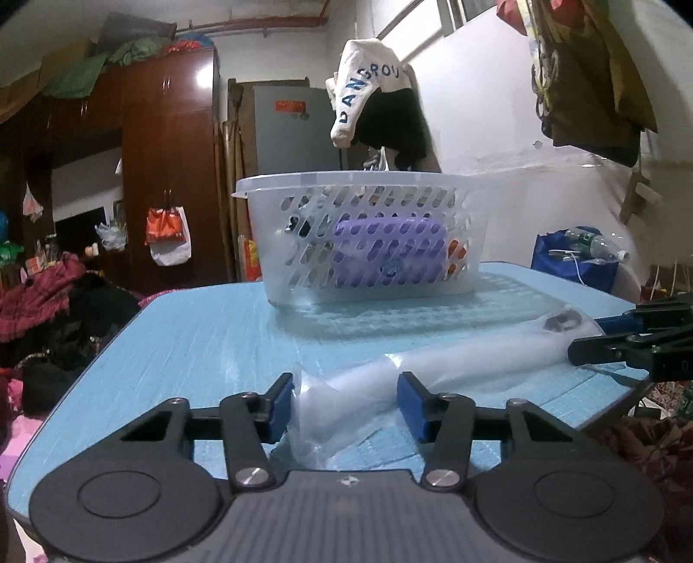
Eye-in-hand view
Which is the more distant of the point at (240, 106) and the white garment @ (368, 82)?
the point at (240, 106)

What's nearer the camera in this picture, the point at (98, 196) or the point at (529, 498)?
the point at (529, 498)

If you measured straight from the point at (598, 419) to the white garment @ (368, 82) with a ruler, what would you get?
147cm

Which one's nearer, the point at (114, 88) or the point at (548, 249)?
the point at (548, 249)

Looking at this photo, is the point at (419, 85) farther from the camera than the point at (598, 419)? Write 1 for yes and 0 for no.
1

